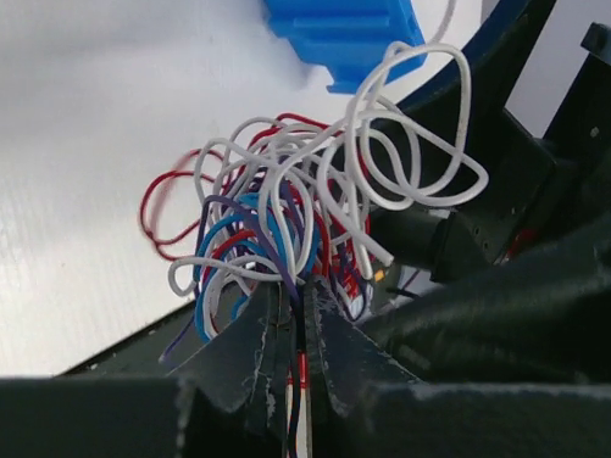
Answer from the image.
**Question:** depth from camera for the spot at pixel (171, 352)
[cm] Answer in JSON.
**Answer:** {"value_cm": 37.3}

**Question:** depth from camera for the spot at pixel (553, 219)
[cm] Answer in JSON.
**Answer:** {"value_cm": 18.6}

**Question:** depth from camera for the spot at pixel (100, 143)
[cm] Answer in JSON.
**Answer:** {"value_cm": 29.8}

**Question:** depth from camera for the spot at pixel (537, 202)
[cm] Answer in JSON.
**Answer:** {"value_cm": 18.5}

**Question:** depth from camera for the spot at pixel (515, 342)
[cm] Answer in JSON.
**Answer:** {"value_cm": 13.7}

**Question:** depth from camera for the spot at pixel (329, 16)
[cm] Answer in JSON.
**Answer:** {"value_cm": 34.6}

